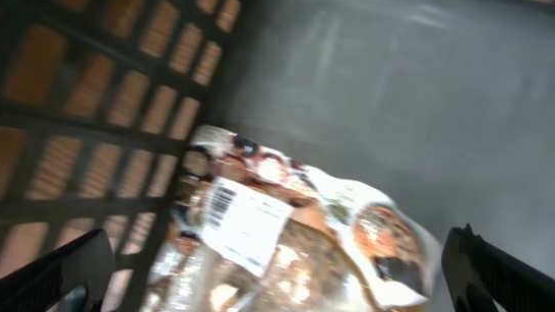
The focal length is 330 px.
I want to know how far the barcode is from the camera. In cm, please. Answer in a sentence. Its depth is about 18.8 cm.
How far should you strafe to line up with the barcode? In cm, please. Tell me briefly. Around 3.1 cm to the left.
